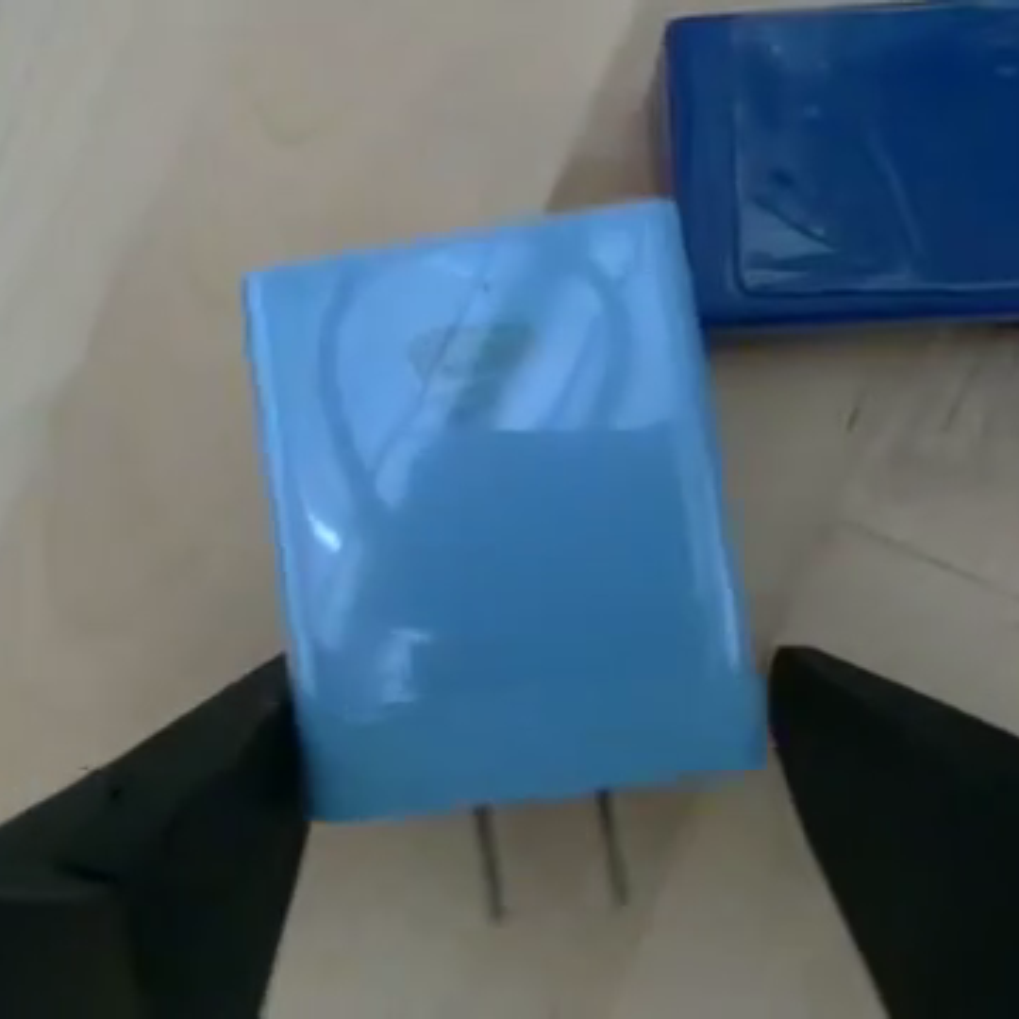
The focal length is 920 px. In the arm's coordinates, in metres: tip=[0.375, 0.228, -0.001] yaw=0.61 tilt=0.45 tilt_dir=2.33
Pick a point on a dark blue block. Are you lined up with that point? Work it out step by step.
Dark blue block: pixel (966, 154)
Where the gripper would land: (542, 679)
Error right in the picture: about 0.043 m
Error up in the picture: about 0.054 m
Picture right, in the arm's axes = (cos(yaw), sin(yaw)) = (cos(0.61), sin(0.61)) = (0.820, 0.573)
Picture up, in the arm's axes = (-sin(yaw), cos(yaw)) = (-0.573, 0.820)
Move = error right * picture right + error up * picture up = 0.043 * (0.820, 0.573) + 0.054 * (-0.573, 0.820) = (0.004, 0.069) m
New position = tip + move = (0.375, 0.228) + (0.004, 0.069) = (0.379, 0.297) m
Distance to move = sqrt(0.004^2 + 0.069^2) = 0.069 m
Lined up (within 0.02 m)? 0.069 >= 0.02, so no
